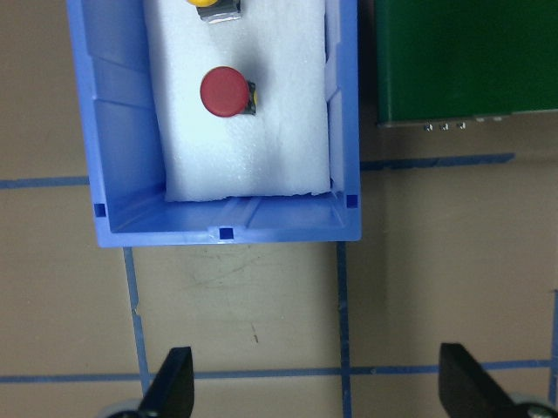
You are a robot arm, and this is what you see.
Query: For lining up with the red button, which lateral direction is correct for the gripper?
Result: left
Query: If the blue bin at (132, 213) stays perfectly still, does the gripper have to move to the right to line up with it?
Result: no
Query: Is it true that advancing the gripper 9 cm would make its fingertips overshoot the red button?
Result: no
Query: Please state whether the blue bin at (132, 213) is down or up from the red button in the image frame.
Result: down
